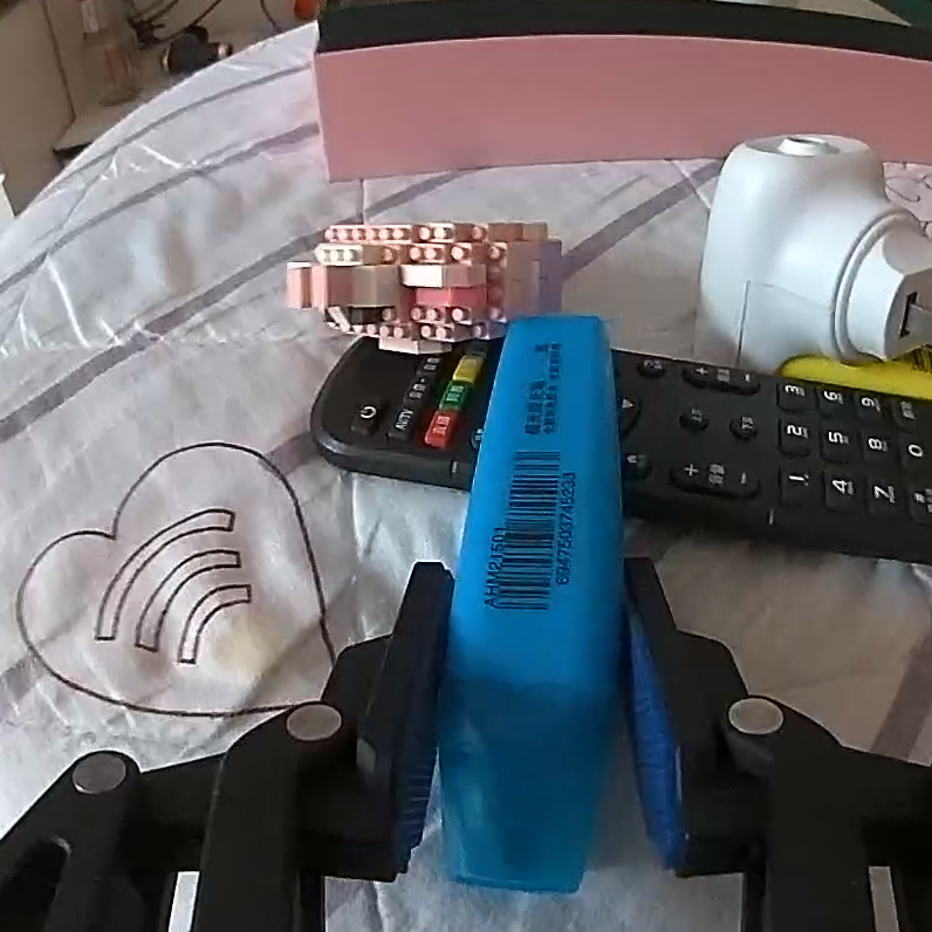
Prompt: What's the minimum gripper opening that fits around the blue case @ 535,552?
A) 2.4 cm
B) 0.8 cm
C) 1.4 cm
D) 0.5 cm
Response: A) 2.4 cm

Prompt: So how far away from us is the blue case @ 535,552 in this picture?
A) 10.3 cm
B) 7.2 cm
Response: A) 10.3 cm

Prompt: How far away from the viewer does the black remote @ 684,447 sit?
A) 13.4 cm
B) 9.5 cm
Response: A) 13.4 cm

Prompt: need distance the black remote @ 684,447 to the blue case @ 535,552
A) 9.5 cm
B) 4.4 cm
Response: B) 4.4 cm

